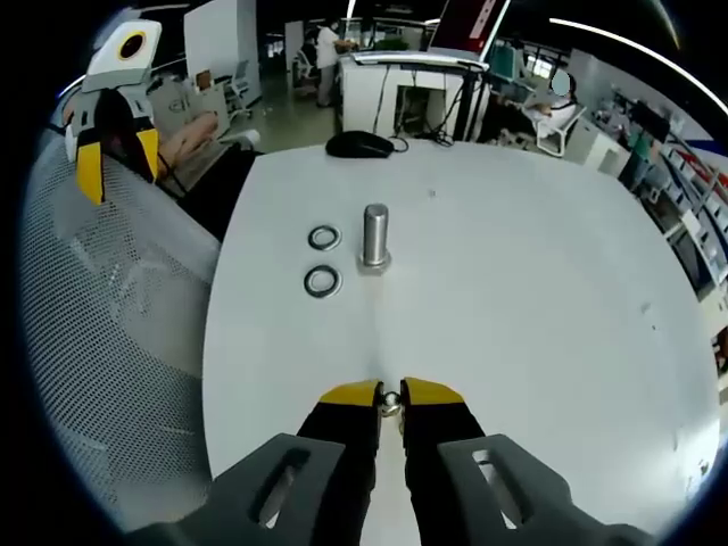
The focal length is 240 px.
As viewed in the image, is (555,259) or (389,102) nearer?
(555,259)

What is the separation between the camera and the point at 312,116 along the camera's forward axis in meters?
2.58

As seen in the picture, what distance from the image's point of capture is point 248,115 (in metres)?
2.81

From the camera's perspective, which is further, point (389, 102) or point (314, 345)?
point (389, 102)

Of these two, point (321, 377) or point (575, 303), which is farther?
point (575, 303)

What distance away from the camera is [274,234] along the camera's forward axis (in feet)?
0.83

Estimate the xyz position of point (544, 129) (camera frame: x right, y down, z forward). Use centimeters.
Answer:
(131.5, -117.3, 134.8)

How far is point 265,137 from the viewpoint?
7.279 ft

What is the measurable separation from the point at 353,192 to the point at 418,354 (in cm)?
21.8

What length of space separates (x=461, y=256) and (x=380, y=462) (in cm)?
20.8

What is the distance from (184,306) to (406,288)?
9.44 inches

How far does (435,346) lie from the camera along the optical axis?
18.8 cm

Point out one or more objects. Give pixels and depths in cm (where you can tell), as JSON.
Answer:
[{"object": "threaded stud", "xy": [375, 237], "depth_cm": 19.2}, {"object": "white table", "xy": [536, 307], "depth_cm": 21.3}, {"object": "small metal washer", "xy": [390, 402]}]

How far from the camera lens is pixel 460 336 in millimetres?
194

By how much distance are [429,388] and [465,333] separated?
110 millimetres

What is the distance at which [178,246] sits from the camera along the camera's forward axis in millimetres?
196

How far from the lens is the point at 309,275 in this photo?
221mm

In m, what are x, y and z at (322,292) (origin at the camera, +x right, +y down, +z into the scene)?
(-0.052, 0.017, 0.211)
